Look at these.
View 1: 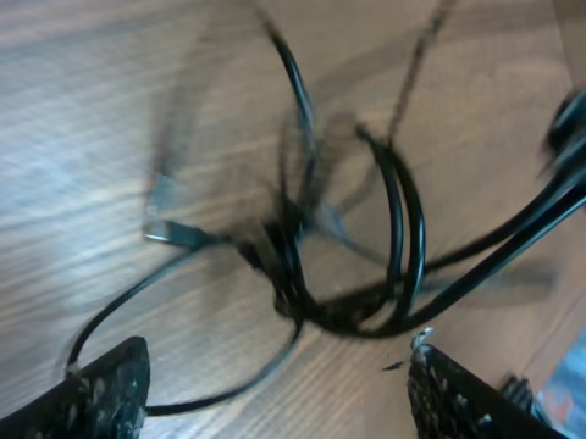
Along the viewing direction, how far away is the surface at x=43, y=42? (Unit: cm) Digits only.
22.9
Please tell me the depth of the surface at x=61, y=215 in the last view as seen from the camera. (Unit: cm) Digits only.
22.8
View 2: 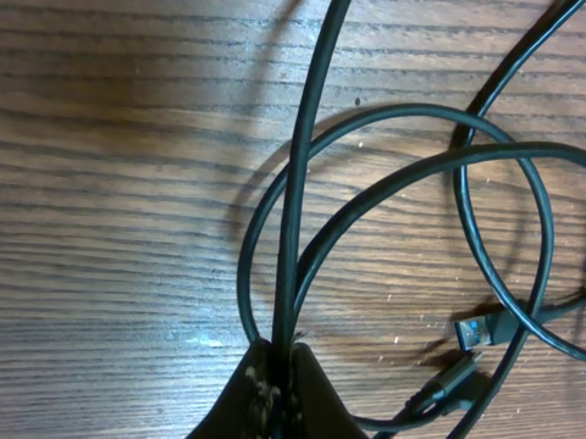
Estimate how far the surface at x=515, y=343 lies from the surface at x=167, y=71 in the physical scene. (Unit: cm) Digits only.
17.8
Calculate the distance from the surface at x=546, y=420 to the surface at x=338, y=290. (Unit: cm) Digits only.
16.1
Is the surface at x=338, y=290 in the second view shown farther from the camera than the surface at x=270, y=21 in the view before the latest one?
No.
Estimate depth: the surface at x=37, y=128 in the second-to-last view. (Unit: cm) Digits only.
22.4
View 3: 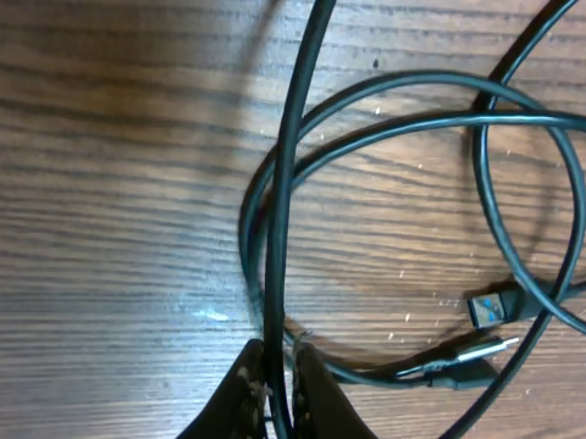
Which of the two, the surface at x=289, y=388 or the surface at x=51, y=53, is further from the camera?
surface at x=289, y=388
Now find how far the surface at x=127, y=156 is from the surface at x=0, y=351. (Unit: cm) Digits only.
8.2
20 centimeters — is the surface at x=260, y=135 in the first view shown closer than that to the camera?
No.
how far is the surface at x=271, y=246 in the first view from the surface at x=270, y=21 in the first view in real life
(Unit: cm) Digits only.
18.6
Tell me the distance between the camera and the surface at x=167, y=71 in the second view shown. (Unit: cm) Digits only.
11.0
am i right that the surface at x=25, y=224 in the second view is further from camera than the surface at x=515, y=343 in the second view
No.
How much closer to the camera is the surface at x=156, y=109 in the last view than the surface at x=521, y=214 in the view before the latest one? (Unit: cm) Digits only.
4.9
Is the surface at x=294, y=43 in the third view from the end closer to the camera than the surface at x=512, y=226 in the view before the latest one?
No.
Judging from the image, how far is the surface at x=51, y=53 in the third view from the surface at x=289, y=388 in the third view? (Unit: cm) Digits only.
14.4
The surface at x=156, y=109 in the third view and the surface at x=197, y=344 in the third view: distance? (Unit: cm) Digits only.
8.5
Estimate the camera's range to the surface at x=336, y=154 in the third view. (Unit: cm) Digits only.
12.6
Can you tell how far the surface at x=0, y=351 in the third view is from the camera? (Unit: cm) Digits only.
12.9
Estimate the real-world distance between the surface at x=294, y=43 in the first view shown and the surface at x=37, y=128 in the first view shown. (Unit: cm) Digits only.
21.2
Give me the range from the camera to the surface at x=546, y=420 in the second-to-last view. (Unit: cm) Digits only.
21.7
